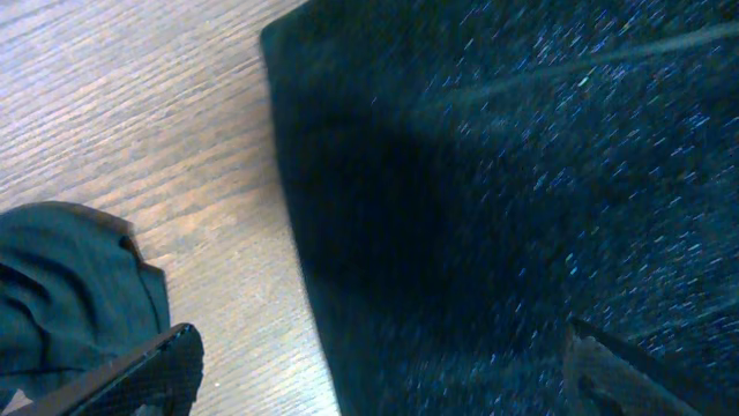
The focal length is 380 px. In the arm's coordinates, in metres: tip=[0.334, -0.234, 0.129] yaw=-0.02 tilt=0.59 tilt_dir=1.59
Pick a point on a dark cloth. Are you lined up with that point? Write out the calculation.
Dark cloth: at (506, 131)
Spot straight below the gripper: (376, 294)
Error right in the picture: about 0.076 m
Error up in the picture: about 0.096 m
Picture right, in the arm's axes = (cos(yaw), sin(yaw)) = (cos(-0.02), sin(-0.02)) = (1.000, -0.020)
Picture up, in the arm's axes = (-sin(yaw), cos(yaw)) = (0.020, 1.000)
Move = error right * picture right + error up * picture up = 0.076 * (1.000, -0.020) + 0.096 * (0.020, 1.000) = (0.078, 0.094) m
New position = tip + move = (0.334, -0.234) + (0.078, 0.094) = (0.412, -0.140) m
Distance to move = sqrt(0.078^2 + 0.094^2) = 0.122 m
Lined up (within 0.02 m)? 0.122 >= 0.02, so no
